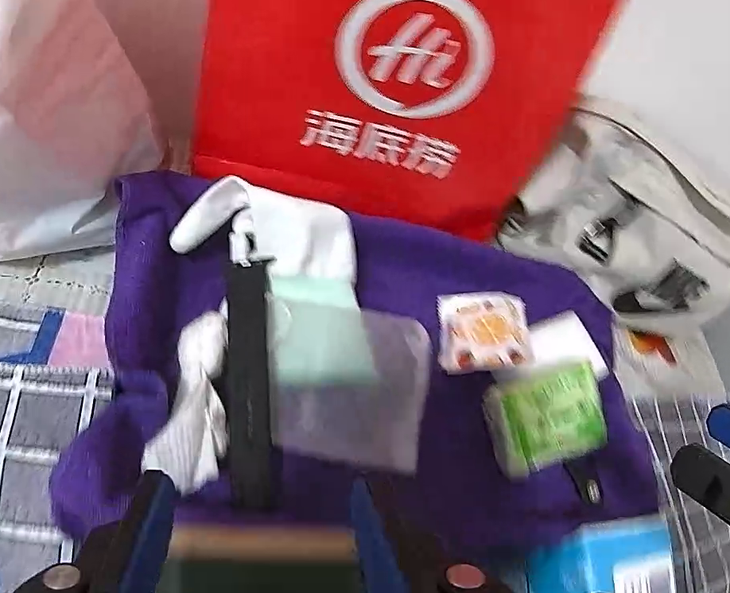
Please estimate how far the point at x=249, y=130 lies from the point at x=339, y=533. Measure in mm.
229 millimeters

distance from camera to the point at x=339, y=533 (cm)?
17.0 centimeters

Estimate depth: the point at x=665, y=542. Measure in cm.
23.0 centimeters

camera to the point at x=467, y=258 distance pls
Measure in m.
0.358 meters

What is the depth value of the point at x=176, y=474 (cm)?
19.7 centimeters

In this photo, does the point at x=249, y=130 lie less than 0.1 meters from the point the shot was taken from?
nope

